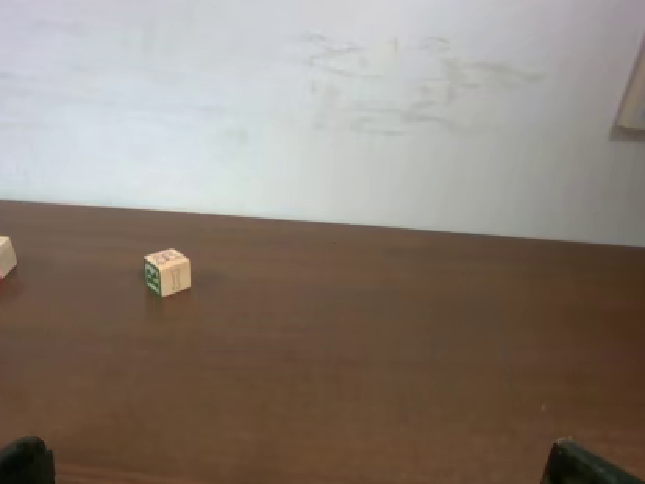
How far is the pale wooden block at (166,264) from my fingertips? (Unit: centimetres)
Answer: About 38 centimetres straight-line.
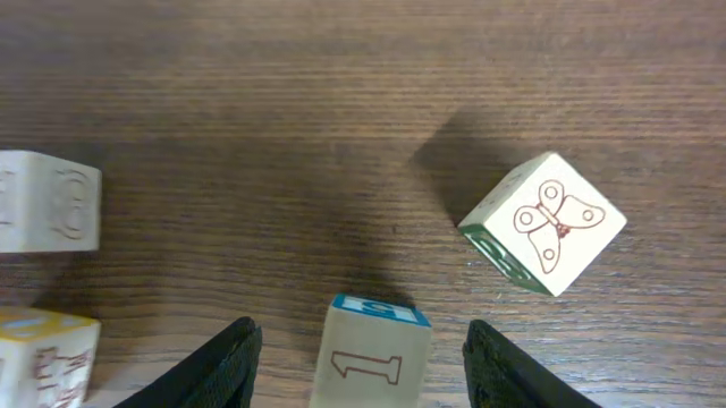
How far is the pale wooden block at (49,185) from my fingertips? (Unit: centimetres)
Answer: About 11 centimetres straight-line.
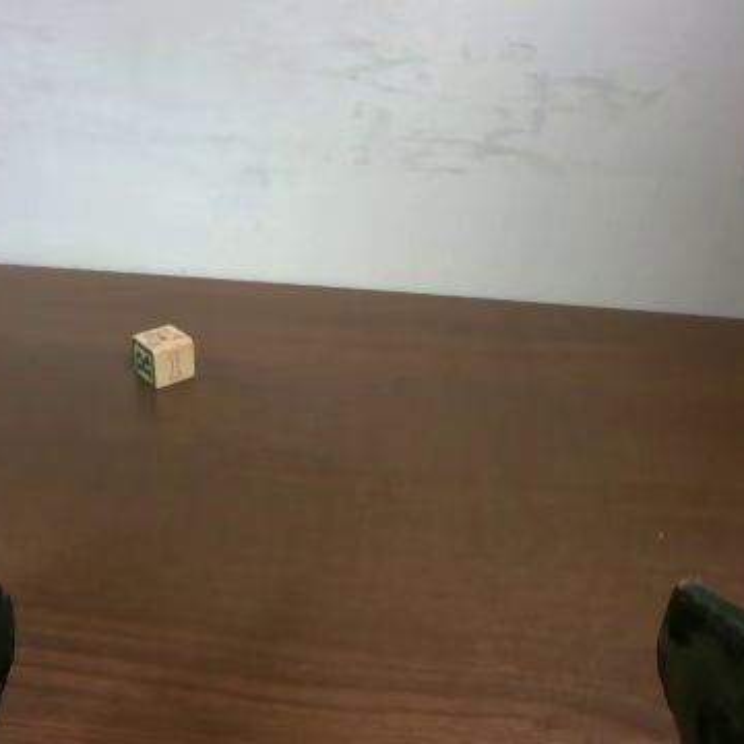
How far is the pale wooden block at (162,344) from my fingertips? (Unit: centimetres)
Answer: About 38 centimetres straight-line.
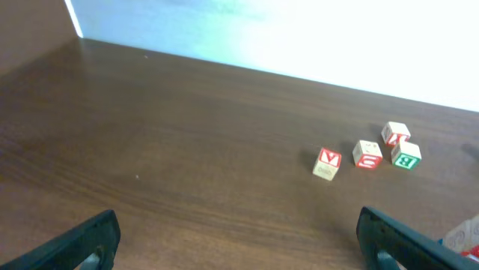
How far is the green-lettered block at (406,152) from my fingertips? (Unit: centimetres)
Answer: About 39 centimetres straight-line.
